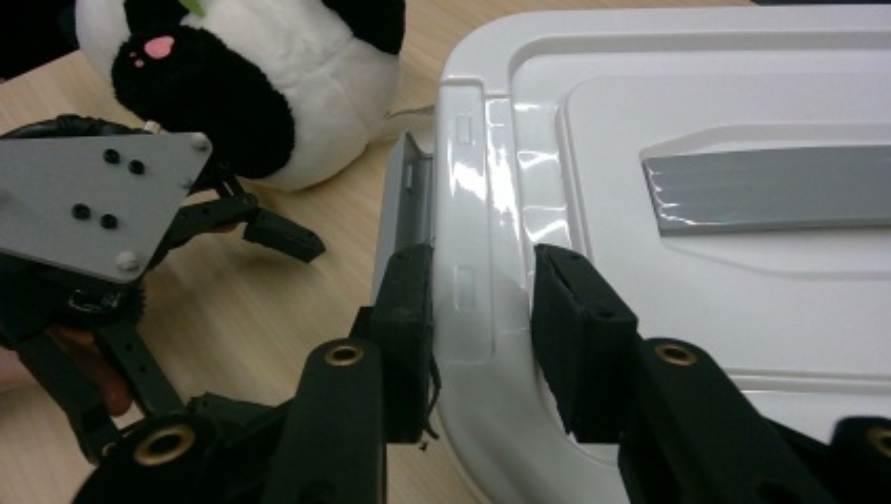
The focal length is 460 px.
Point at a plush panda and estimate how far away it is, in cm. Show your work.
Pixel: (267, 74)
Endpoints: (116, 95), (394, 95)
Apparent span = 394 − 116 = 278 px
Physical span ≈ 14.2 cm
Depth = focal length × physical span ÷ apparent span = 460 × 14.2 ÷ 278 = 23.5 cm
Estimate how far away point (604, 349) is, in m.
0.08
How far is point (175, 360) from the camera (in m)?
0.24
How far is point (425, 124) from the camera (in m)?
0.32
